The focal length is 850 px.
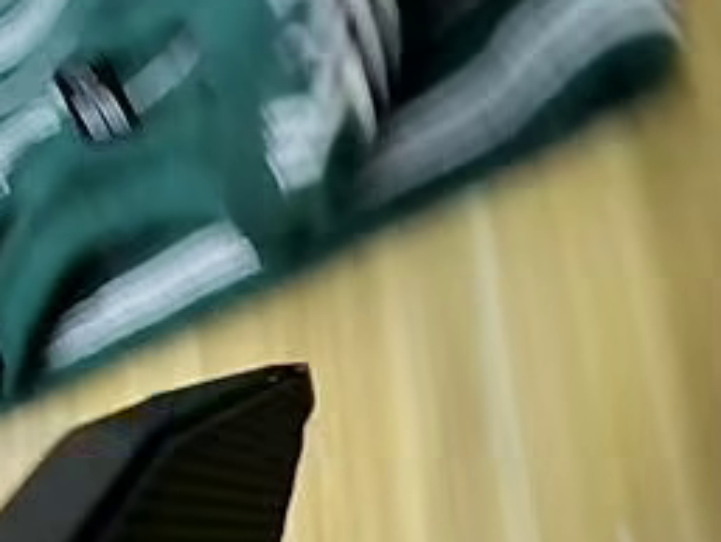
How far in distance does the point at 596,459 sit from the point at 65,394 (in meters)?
0.17

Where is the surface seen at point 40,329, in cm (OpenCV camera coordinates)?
(-8.9, 1.7, 26.8)

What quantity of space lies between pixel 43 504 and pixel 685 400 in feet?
0.31

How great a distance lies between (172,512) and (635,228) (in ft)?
0.31

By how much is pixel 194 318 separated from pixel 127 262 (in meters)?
0.03

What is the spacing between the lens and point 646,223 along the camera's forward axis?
13.7cm

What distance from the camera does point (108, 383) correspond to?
0.25 m

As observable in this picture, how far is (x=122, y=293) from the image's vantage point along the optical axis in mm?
243

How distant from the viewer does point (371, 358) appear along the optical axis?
0.590 ft

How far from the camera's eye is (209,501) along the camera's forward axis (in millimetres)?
79

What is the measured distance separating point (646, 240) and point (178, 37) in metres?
0.15

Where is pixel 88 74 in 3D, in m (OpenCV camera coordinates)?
(-0.073, -0.055, 0.260)

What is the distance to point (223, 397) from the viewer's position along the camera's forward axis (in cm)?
8.6

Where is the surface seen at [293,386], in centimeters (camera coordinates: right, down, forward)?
(-0.7, 1.3, 9.8)

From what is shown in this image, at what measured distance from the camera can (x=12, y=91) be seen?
0.31 meters

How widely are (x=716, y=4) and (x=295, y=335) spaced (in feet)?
0.37

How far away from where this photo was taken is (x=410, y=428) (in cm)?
17.1

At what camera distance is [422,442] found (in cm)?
16.8
